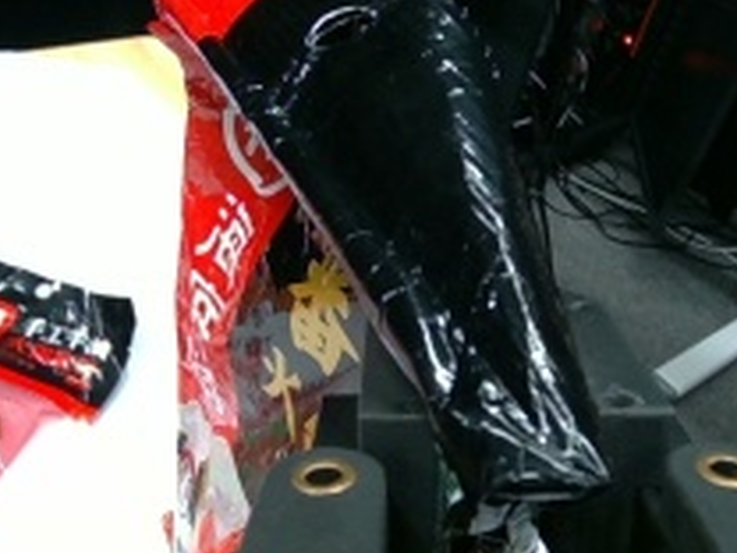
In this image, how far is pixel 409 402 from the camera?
8.1 cm

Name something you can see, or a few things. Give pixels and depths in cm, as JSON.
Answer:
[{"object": "bag", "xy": [412, 228], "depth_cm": 8.9}]

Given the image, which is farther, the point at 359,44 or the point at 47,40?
the point at 47,40

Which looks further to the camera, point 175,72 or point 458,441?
point 175,72

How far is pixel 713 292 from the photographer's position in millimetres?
1720

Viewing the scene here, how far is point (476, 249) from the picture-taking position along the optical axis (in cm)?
8.5

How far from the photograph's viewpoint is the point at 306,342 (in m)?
0.136

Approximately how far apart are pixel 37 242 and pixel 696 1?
1757 mm

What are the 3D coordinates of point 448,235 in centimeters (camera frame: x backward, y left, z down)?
(-8.7, -0.9, -0.5)

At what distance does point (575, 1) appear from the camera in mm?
1704

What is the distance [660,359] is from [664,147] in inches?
20.72

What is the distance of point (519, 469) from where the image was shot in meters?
0.073

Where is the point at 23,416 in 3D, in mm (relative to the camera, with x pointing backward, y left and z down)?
(-347, 152, 62)

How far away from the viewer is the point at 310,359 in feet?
0.439

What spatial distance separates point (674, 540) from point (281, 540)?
0.114 feet

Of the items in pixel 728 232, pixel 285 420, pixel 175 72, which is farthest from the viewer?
pixel 728 232

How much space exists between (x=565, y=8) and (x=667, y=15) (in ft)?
1.232

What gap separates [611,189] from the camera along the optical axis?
77.73 inches
